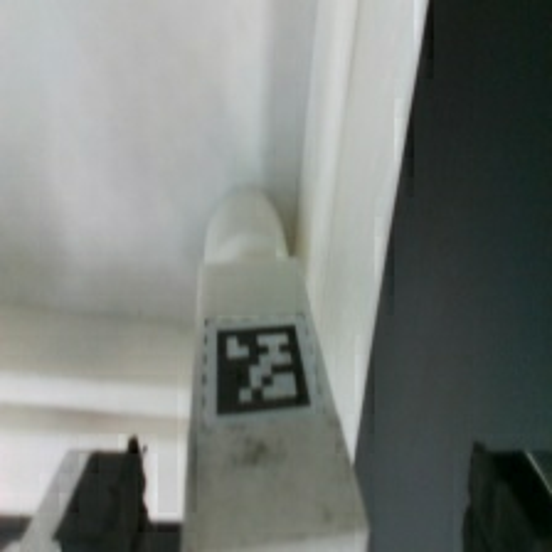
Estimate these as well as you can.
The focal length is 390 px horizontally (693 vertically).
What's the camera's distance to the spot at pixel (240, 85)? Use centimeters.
14.2 cm

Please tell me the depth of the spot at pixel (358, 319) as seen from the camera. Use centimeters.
14.1 cm

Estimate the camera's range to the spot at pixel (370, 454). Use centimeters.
19.0 cm

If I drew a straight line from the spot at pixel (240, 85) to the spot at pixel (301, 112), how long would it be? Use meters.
0.024 m

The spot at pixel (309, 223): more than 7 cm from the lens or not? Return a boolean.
true

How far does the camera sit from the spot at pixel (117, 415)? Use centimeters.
13.8 cm

